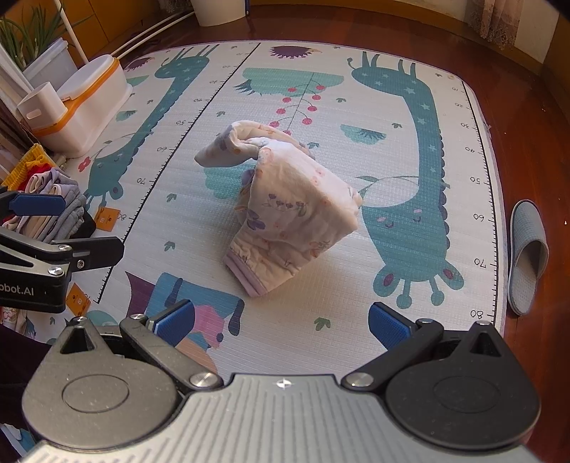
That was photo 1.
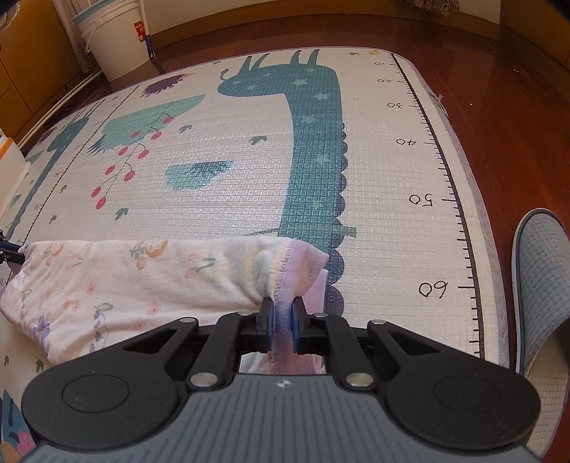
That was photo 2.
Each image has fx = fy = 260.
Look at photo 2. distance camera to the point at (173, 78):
62 cm
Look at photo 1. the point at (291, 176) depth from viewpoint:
32 cm
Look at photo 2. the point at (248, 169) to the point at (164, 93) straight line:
45 cm
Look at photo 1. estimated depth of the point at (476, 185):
47 cm
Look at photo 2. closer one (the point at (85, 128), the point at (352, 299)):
the point at (352, 299)
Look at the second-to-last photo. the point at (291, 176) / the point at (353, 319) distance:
24 cm
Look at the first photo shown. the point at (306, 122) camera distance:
59 cm
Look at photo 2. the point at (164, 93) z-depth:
56 cm
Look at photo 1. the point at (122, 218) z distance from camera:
53 cm
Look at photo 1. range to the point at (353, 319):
40 cm
